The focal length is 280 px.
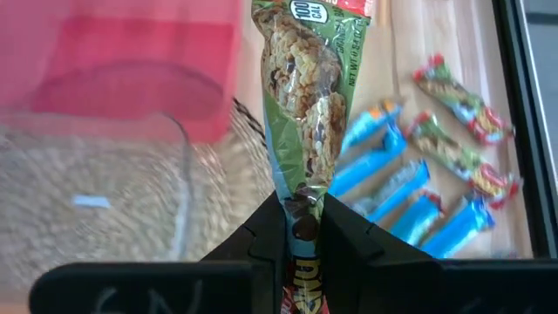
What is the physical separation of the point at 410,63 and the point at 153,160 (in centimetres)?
33.0

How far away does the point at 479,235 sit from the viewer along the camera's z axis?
29.7 centimetres

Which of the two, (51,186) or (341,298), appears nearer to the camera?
(341,298)

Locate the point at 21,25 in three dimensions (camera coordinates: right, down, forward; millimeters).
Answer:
(-323, -163, 356)

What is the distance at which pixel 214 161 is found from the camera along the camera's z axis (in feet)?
1.033

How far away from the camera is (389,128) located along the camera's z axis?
30.5 cm

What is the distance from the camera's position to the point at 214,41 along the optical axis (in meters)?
0.356

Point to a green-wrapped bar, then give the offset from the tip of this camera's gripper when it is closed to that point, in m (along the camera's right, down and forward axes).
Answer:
(307,105), offset (-0.002, -0.032, -0.029)

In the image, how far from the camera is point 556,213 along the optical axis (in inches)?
11.40

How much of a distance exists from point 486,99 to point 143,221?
16.51 inches

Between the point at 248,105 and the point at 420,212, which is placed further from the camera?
the point at 248,105

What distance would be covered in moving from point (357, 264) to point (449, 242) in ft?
0.885

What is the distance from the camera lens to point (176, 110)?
0.330 metres

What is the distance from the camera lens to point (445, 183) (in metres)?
0.312

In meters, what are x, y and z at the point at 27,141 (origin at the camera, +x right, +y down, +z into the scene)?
(-0.283, -0.015, 0.319)

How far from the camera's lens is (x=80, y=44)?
355 millimetres

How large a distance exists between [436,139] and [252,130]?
202 mm

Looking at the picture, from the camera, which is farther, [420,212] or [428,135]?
[428,135]
